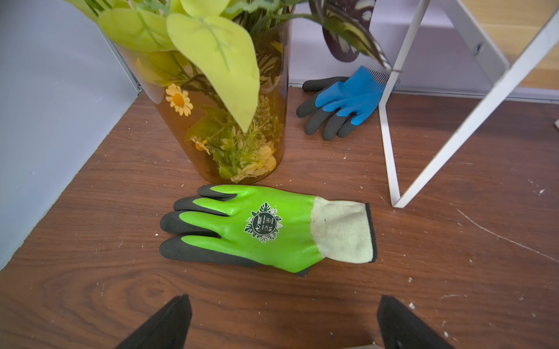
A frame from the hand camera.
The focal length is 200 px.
Counting items across the picture from one side, which side, left or right, should you count from for the vase seen at (x=223, y=126) to be counted before the blue glove seen at (x=348, y=99)?
=> Left
If a tool sweeps the blue glove seen at (x=348, y=99) leftward in the camera image, does the blue glove seen at (x=348, y=99) get closer to the vase seen at (x=223, y=126)?
=> Yes
Suppose scene points in front of the lens get negative z values. Which object's z is the maximum of the two, the vase seen at (x=223, y=126) or the blue glove seen at (x=348, y=99)?
=> The vase
